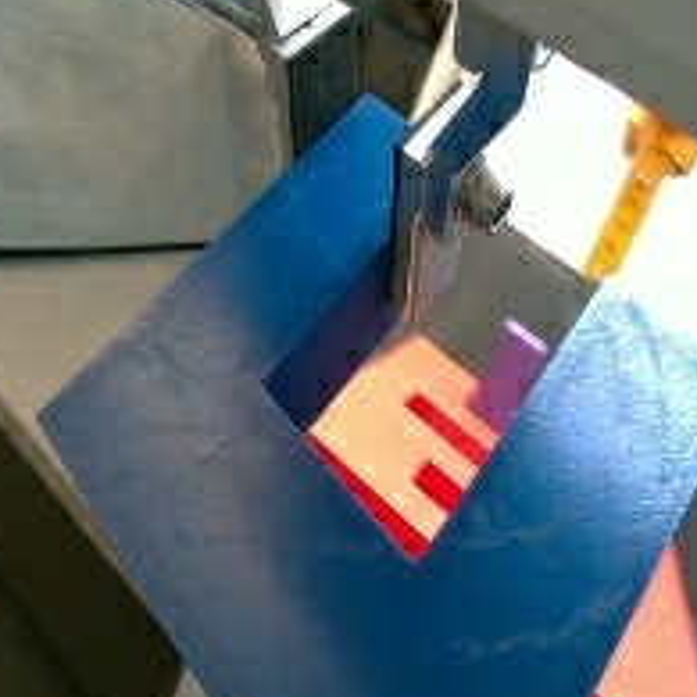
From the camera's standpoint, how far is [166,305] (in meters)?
0.17

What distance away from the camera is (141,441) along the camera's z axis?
15.2 cm

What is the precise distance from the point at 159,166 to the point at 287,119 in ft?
1.20

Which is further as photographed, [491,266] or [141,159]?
[491,266]

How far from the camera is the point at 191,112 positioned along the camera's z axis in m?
0.57

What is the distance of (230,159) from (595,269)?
15.73 inches

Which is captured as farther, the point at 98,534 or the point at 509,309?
the point at 509,309

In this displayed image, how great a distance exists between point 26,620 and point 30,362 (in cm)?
14.7

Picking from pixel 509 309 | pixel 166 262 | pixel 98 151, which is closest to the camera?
pixel 98 151

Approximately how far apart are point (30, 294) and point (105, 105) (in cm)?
17.3

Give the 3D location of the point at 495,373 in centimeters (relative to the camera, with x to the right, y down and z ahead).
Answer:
(10.8, 1.4, 41.5)

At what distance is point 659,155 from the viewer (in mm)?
549

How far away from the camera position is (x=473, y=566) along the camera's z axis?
5.31 inches

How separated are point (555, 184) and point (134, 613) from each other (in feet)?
1.88

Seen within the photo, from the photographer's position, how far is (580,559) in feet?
0.44

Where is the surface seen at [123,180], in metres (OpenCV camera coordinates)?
(-0.193, -0.108, 0.473)

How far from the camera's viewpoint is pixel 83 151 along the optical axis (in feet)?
1.45

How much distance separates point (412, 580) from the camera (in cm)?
13.4

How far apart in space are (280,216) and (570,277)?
0.42m

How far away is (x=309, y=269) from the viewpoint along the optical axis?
0.18 metres

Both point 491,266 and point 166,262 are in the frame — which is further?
point 491,266

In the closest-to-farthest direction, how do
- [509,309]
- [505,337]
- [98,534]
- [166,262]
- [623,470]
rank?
1. [623,470]
2. [98,534]
3. [505,337]
4. [166,262]
5. [509,309]

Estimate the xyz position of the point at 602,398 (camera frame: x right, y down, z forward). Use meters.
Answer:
(0.070, 0.010, 0.155)
